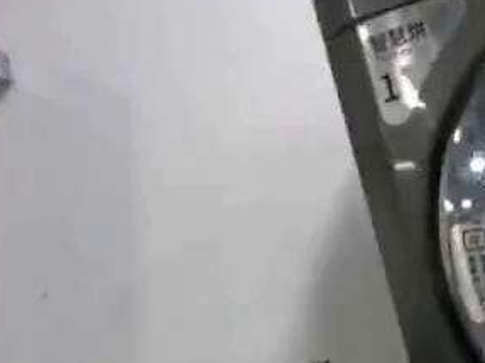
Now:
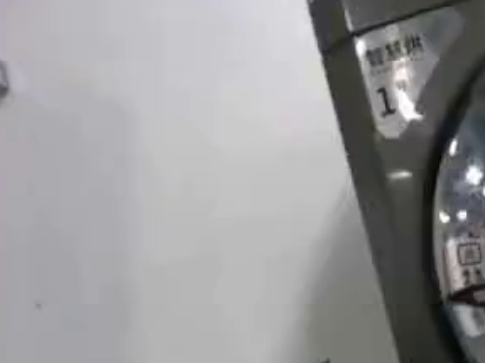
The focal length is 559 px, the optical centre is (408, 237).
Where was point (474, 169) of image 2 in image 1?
[478, 156]
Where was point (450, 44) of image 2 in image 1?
[453, 30]
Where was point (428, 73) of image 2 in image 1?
[431, 59]
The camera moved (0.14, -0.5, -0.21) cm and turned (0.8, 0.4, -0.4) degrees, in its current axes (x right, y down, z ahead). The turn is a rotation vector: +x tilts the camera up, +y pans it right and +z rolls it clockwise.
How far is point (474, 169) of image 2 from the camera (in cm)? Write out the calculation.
Same point in image 1: (478, 156)
Lens distortion: small
With the camera's turn undone = (478, 156) rotated by (-0.8, -0.4, 0.4) degrees = (474, 164)
Disparity in y = 164 - 169 = -5 px, too small to triangulate
Estimated depth: about 57.3 cm
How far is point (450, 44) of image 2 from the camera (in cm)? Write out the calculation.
Same point in image 1: (453, 30)
Lens distortion: small
With the camera's turn undone = (453, 30) rotated by (-0.8, -0.4, 0.4) degrees = (450, 39)
Disparity in y = 39 - 44 = -5 px, too small to triangulate
Estimated depth: about 58.9 cm
